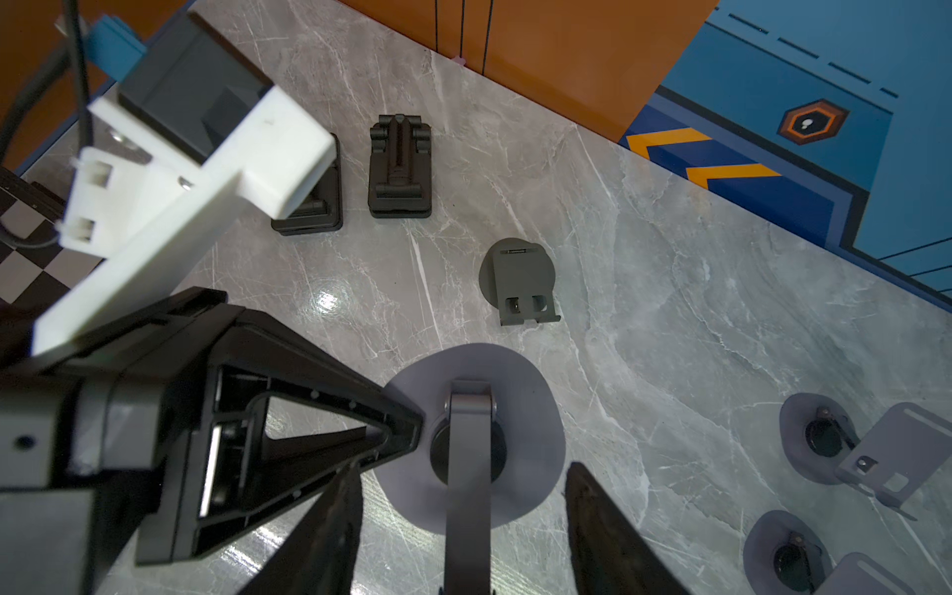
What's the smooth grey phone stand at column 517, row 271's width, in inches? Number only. 3.2
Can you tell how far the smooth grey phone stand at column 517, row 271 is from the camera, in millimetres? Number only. 356
